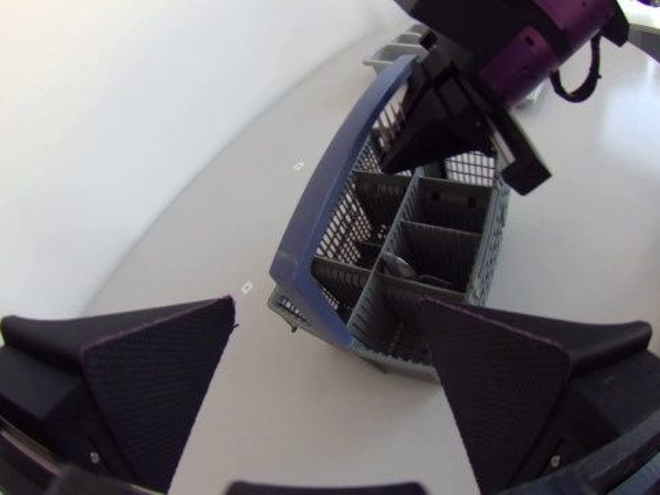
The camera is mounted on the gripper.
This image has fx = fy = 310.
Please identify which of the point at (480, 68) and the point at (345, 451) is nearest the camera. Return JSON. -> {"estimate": "point at (480, 68)"}
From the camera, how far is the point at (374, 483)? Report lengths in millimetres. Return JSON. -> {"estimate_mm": 237}
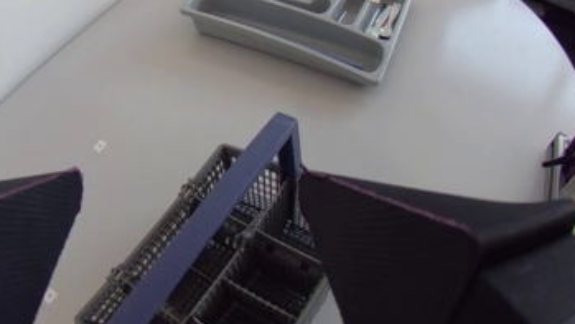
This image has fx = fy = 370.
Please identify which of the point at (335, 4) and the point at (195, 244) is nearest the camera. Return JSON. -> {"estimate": "point at (195, 244)"}
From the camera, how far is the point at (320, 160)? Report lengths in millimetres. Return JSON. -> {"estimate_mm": 485}
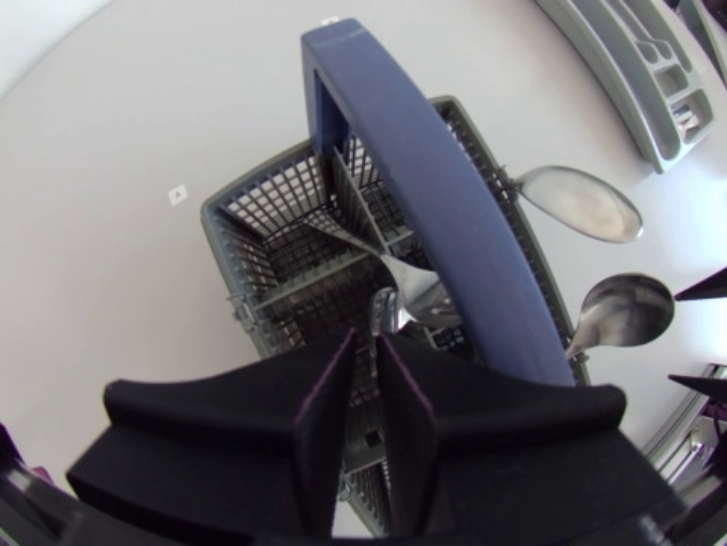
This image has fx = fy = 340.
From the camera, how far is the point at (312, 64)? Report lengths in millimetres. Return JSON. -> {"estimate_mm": 77}
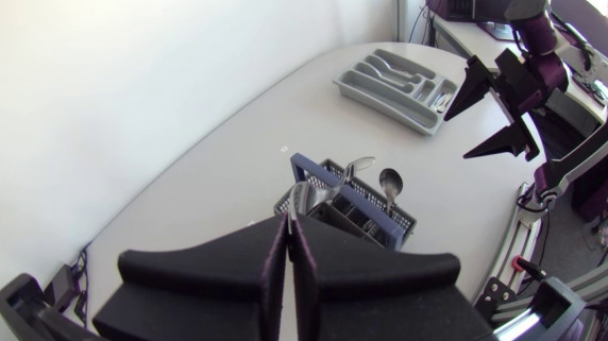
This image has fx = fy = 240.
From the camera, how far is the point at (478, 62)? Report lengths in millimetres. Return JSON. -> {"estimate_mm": 242}
